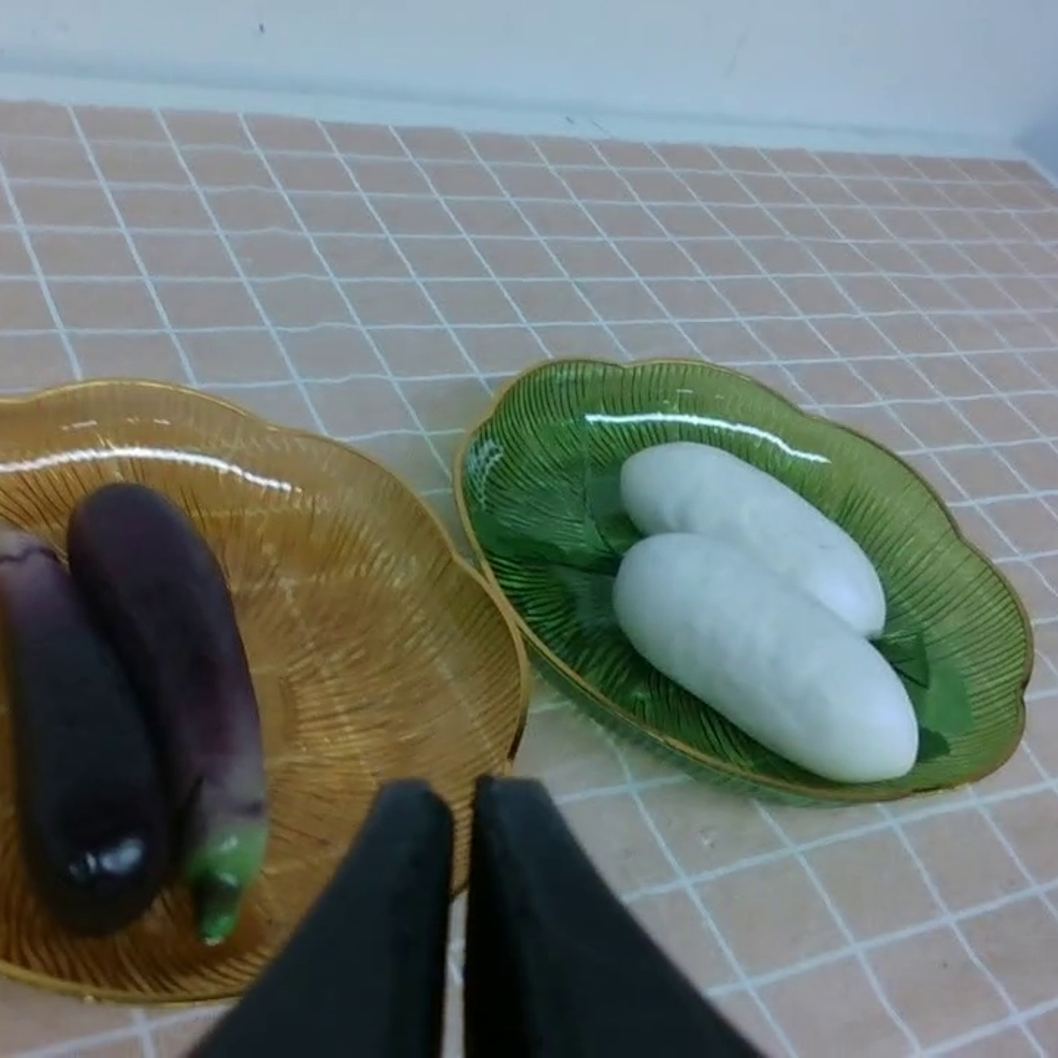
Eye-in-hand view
Is the strip of image to the left of the eggplants wider than the strip to its right?
A. yes B. no
Answer: B
Would someone who claims the eggplants lies left of the image centre be mistaken?
A. no B. yes
Answer: A
